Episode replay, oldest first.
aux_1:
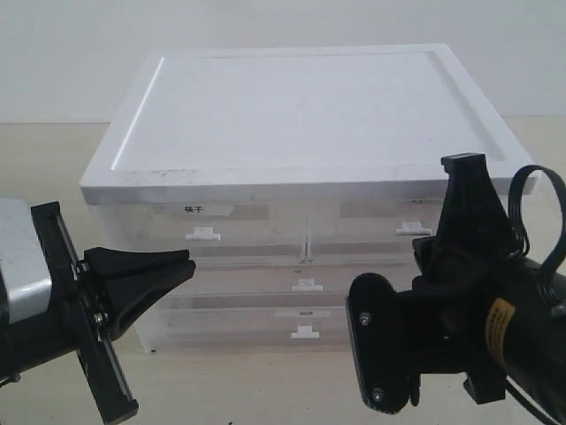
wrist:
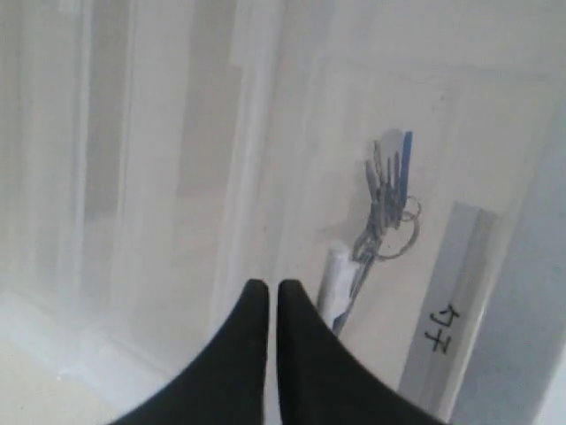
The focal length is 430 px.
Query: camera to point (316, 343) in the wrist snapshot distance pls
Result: 3.3 in
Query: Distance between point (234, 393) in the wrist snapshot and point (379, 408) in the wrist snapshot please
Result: 0.9 in
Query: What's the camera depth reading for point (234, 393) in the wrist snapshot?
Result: 2.6 in
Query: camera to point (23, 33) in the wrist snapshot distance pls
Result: 8.5 in
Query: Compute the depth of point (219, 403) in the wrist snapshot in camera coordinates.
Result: 2.5 in
